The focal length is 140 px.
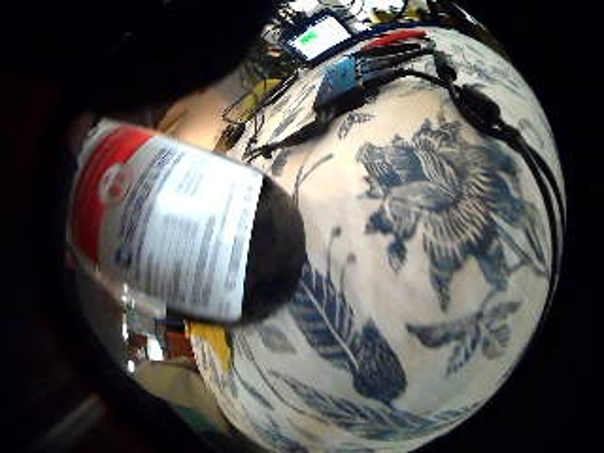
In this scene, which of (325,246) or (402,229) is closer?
(402,229)

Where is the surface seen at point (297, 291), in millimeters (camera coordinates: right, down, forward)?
(-5, 39, 70)

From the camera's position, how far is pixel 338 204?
0.07 m

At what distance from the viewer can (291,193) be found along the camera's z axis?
0.10m

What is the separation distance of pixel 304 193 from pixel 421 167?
6.7 centimetres

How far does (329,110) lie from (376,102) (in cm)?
3.7

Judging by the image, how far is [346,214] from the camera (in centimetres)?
6.7

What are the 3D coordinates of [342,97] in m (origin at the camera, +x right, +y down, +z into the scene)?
(0.027, -0.092, 0.085)

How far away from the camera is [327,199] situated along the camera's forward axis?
7.8cm

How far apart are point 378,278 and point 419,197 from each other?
35 mm

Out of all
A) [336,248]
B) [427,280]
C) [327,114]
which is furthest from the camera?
[327,114]

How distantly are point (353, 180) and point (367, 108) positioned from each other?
0.06m

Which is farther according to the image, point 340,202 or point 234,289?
point 340,202

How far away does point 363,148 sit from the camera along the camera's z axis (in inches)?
2.83

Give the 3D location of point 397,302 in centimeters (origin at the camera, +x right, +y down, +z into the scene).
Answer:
(3.2, 3.0, 3.9)

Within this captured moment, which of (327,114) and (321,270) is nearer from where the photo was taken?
(321,270)

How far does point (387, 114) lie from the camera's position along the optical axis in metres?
0.07

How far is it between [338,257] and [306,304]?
0.096 ft

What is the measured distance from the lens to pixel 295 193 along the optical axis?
0.10 metres

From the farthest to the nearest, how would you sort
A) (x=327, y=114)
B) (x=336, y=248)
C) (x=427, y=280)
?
(x=327, y=114) → (x=336, y=248) → (x=427, y=280)

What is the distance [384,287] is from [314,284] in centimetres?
3.3

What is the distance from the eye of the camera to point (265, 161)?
0.16 m

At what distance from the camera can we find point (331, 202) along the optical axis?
75mm
